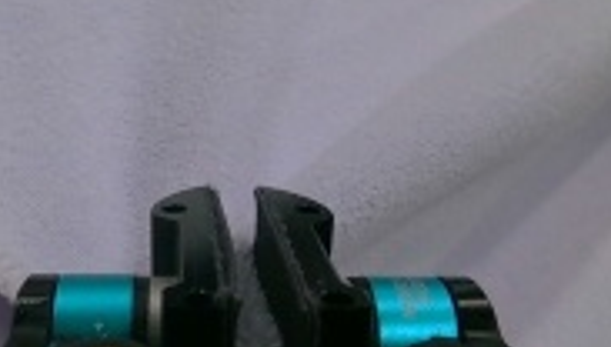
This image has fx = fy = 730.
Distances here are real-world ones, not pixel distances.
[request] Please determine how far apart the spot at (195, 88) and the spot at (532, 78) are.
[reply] The direct distance between the spot at (195, 88) and the spot at (532, 78) works out to 0.098 meters.
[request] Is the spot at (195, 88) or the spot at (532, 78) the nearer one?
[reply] Between the spot at (532, 78) and the spot at (195, 88), the nearer to the camera turns out to be the spot at (195, 88).
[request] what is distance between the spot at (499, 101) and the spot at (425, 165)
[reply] The Euclidean distance from the spot at (499, 101) to the spot at (425, 165) measures 0.041 meters.
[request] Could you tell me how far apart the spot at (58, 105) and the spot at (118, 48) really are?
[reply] The spot at (118, 48) lies at a distance from the spot at (58, 105) of about 0.031 meters.
